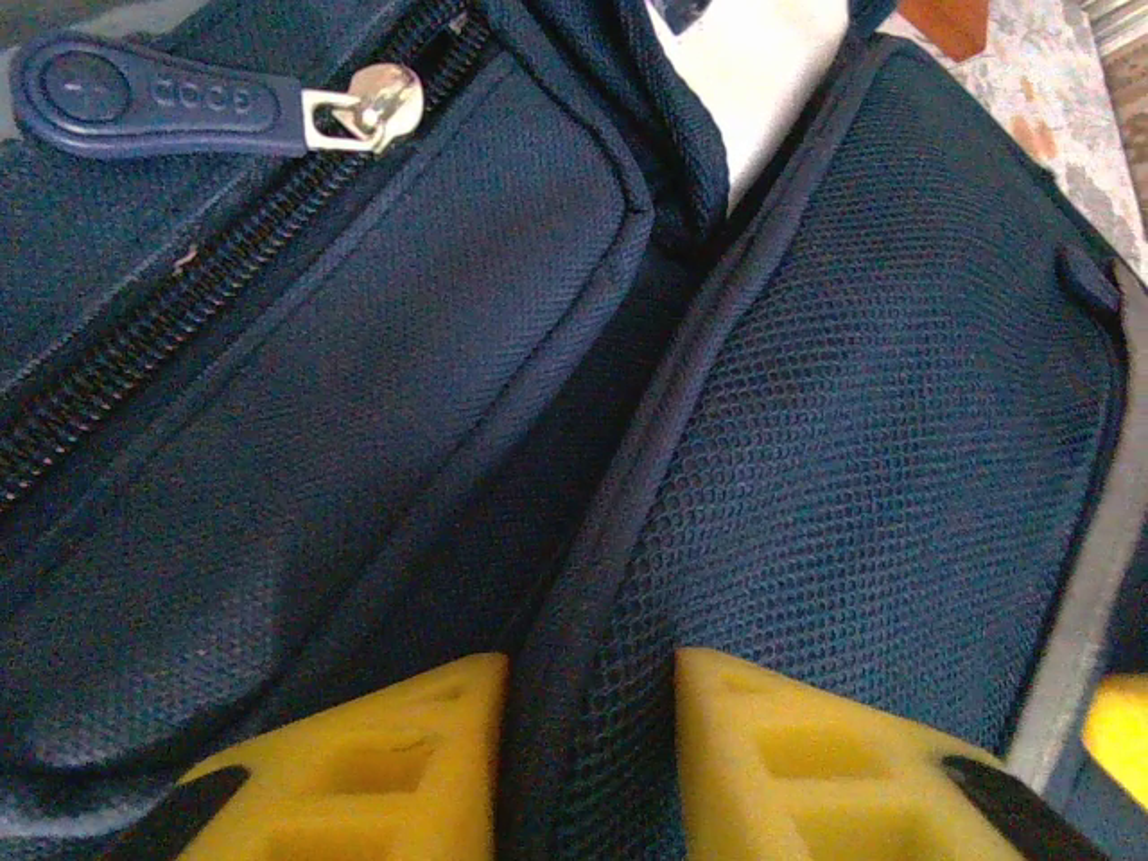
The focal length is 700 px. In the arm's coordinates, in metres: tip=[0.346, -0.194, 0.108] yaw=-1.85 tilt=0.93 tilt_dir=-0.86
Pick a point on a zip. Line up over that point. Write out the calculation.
Zip: pixel (205, 286)
Going straight down, the gripper lands at: (593, 687)
Error right in the image ~ -0.051 m
Error up in the image ~ 0.054 m
Image right, in the arm's axes = (cos(yaw), sin(yaw)) = (cos(-1.85), sin(-1.85)) = (-0.276, -0.961)
Image up, in the arm's axes = (-sin(yaw), cos(yaw)) = (0.961, -0.276)
Move = error right * image right + error up * image up = -0.051 * (-0.276, -0.961) + 0.054 * (0.961, -0.276) = (0.066, 0.034) m
Goal = tip + move = (0.346, -0.194) + (0.066, 0.034) = (0.412, -0.160) m
Distance to move = sqrt(0.066**2 + 0.034**2) = 0.074 m
Already lined up (within 0.02 m)? 0.074 >= 0.02, so no
